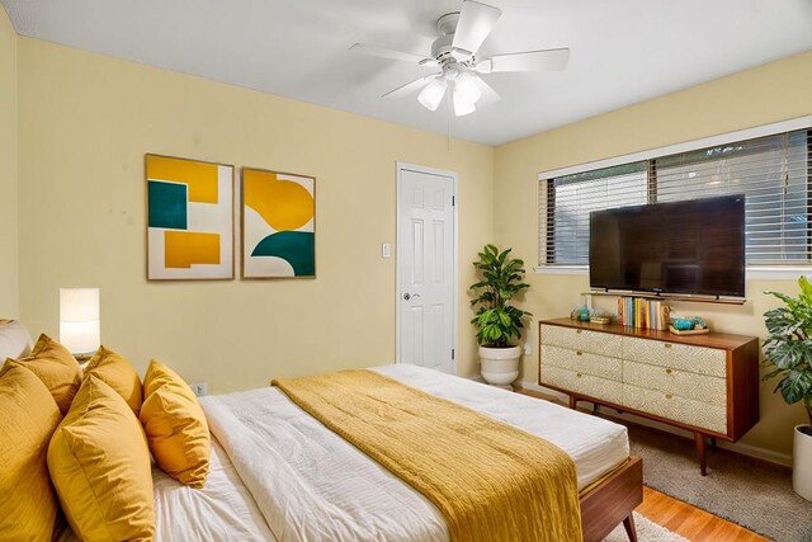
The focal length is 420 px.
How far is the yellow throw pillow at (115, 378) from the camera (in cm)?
157.1
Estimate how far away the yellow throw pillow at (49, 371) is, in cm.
139.9
